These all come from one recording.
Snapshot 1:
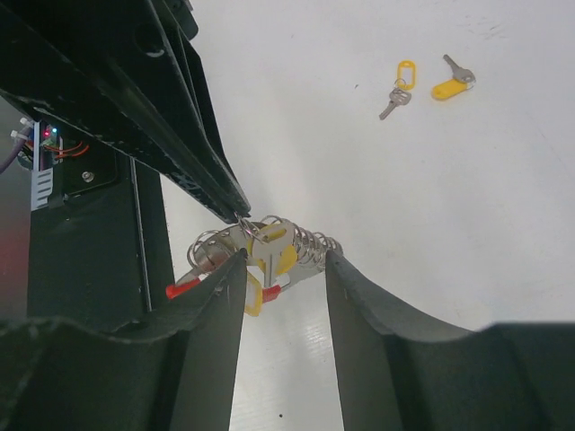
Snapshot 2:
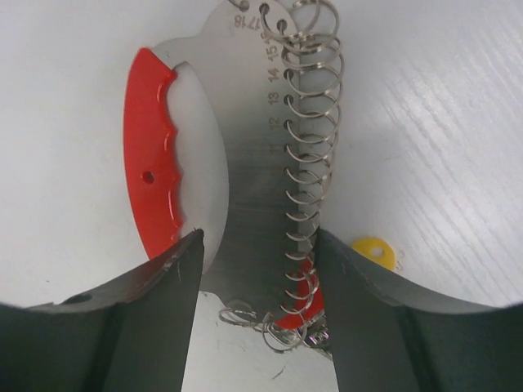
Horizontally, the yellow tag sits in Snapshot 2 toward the right.
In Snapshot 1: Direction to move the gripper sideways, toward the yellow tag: right.
